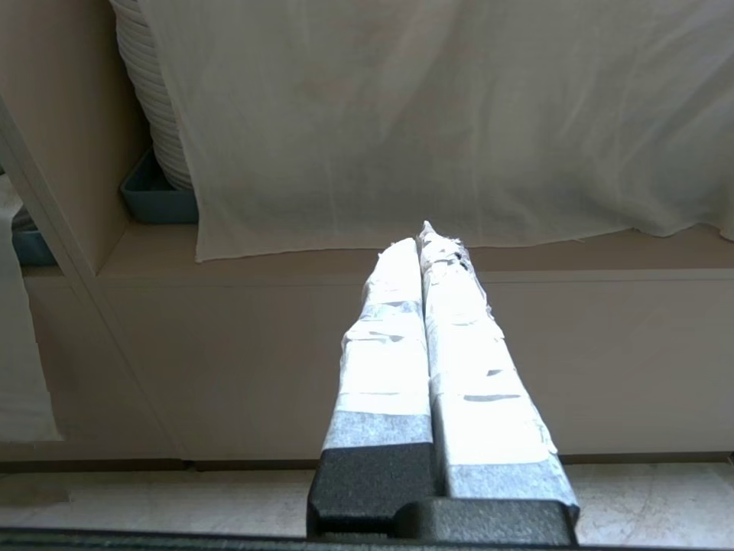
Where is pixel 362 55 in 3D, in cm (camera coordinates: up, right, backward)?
(19.4, -0.4, -43.5)

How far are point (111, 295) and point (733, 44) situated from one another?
626 mm

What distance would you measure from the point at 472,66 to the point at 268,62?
180 mm

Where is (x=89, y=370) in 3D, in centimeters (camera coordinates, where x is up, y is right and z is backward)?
(-10.9, -32.0, -57.0)

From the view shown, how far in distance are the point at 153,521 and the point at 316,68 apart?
0.66m

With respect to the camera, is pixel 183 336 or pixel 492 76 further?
pixel 183 336

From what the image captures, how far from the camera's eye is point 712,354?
544 millimetres

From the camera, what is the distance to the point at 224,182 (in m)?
0.50

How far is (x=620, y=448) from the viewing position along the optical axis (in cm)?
66.2

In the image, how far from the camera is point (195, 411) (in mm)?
620

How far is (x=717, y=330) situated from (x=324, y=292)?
425 millimetres

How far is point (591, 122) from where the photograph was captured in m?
0.46

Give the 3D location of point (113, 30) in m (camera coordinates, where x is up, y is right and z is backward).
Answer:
(0.249, -0.258, -0.505)

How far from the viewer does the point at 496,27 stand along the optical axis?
41.5 centimetres

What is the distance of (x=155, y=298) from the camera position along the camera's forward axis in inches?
19.71

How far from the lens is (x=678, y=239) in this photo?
1.617ft

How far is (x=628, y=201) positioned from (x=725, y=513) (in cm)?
48.5

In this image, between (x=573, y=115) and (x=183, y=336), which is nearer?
(x=573, y=115)

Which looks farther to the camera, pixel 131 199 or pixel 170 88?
pixel 131 199

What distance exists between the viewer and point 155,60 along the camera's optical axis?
451 mm

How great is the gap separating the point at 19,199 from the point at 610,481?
80.1cm
